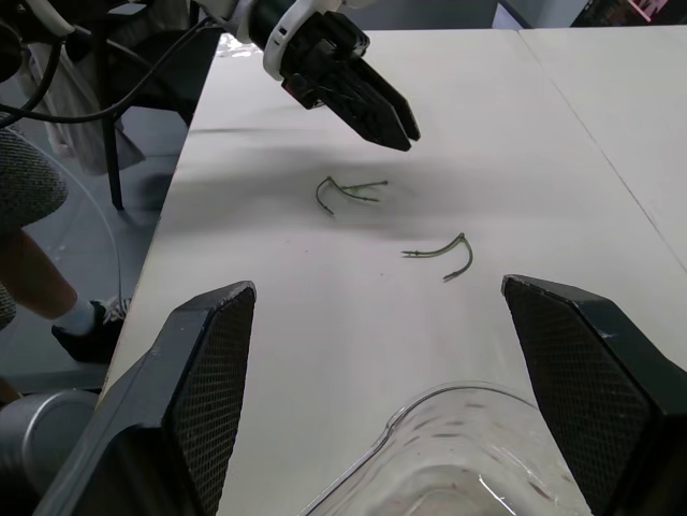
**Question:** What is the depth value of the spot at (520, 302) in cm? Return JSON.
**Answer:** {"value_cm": 9.8}

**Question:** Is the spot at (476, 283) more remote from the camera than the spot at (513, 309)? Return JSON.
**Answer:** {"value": true}

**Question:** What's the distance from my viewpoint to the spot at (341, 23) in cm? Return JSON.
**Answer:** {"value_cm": 28.5}

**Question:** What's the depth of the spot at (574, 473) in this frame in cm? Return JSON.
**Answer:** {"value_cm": 7.5}

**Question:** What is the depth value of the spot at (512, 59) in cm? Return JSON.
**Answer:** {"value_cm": 52.8}

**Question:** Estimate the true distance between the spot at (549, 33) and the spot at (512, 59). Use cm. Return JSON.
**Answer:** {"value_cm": 10.8}

